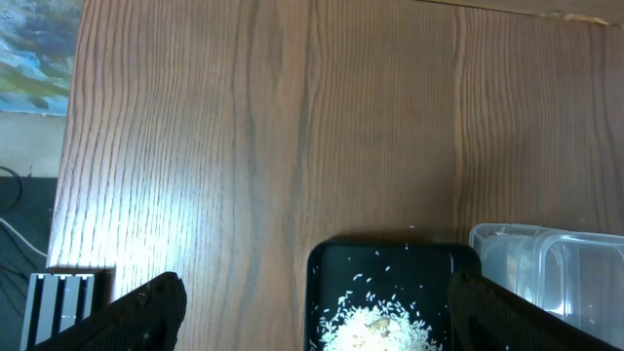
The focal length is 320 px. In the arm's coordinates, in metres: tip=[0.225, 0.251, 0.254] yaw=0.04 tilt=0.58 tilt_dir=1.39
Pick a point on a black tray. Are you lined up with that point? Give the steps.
Black tray: pixel (423, 264)
Where the gripper would land: (279, 231)
Offset right in the picture ≈ 0.169 m
Offset up in the picture ≈ -0.038 m
Picture right, in the arm's axes = (cos(yaw), sin(yaw)) = (cos(0.04), sin(0.04)) = (0.999, 0.040)
Picture up, in the arm's axes = (-sin(yaw), cos(yaw)) = (-0.040, 0.999)
Move = offset right * picture right + offset up * picture up = 0.169 * (0.999, 0.040) + (-0.038) * (-0.040, 0.999) = (0.170, -0.031) m
New position = tip + move = (0.225, 0.251) + (0.170, -0.031) = (0.395, 0.220) m
Distance to move = sqrt(0.170^2 + (-0.031)^2) = 0.173 m
Lined up (within 0.02 m)? 0.173 >= 0.02, so no
